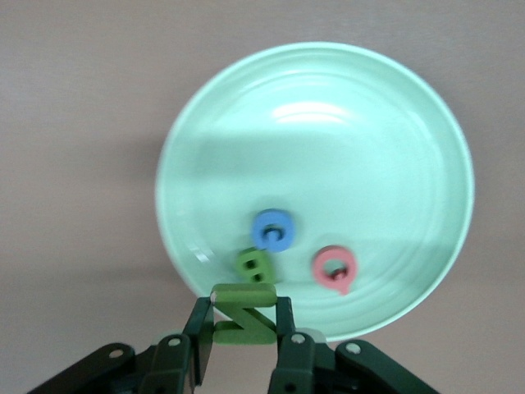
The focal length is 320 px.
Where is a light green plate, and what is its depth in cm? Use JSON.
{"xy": [328, 139], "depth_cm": 21.1}
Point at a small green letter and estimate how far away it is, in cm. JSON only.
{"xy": [253, 263], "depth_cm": 23.5}
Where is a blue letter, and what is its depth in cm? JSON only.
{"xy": [271, 230], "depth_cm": 22.2}
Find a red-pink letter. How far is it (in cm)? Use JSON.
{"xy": [334, 268], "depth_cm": 23.2}
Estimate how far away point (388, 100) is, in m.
0.200
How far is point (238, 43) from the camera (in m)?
0.202
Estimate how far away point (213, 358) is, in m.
0.270
